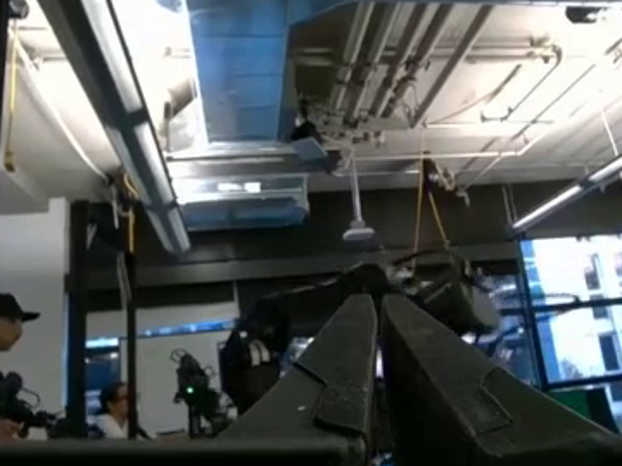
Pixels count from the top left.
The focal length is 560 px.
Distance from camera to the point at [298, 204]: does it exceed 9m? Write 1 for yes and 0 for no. 0
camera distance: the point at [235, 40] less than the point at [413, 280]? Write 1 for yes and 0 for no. 0
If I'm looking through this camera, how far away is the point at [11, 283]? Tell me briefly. The camera sees the point at [11, 283] at a depth of 4.00m.
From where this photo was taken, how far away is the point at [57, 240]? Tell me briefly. The range from the camera to the point at [57, 240] is 4.27m.
